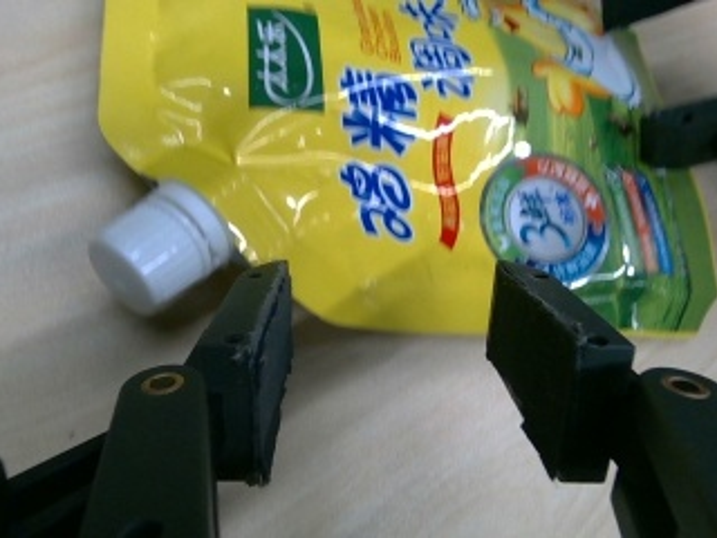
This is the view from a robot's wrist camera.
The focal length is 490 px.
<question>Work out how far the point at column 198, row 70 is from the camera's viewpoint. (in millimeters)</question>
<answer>It's 115 mm away.</answer>
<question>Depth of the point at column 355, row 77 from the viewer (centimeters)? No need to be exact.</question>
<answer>Roughly 13 cm.</answer>
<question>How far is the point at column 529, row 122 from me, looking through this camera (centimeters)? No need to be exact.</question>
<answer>I'd estimate 15 cm.</answer>
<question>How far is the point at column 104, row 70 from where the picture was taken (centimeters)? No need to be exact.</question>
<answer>About 11 cm from the camera.</answer>
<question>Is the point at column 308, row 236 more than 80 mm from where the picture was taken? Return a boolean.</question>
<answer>True</answer>
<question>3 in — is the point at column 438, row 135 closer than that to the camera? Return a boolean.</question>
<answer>False</answer>
